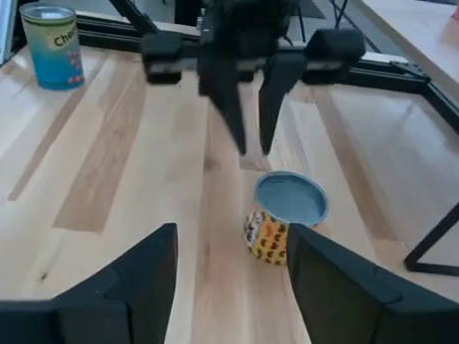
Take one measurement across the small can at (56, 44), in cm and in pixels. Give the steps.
True size ≈ 6.3 cm
Endpoints: (29, 48), (78, 42)
Size in the image = √((78 - 29)² + (48 - 42)²) = 49 px
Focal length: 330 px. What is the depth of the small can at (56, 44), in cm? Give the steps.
Distance = focal length · true size / size in the image = 330 · 6.3 / 49 = 42.4 cm
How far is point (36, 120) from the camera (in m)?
0.41
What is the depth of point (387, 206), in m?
0.37
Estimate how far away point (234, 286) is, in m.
0.28
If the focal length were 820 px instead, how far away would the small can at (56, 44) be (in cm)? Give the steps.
Distance = focal length · true size / size in the image = 820 · 6.3 / 49 = 105.4 cm
